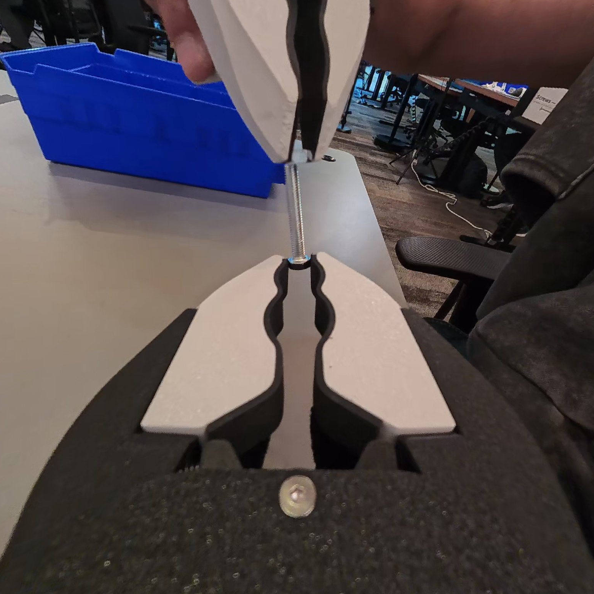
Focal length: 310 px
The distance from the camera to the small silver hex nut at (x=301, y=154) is 11.3 cm.
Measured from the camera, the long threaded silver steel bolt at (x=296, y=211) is 12.8 cm away.
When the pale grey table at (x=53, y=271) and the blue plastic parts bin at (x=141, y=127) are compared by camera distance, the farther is the blue plastic parts bin.
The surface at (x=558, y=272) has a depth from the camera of 26.2 cm.
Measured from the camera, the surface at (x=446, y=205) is 260.4 cm away.
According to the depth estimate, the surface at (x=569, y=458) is 21.8 cm from the camera.
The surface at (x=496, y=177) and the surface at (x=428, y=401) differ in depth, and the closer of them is the surface at (x=428, y=401).
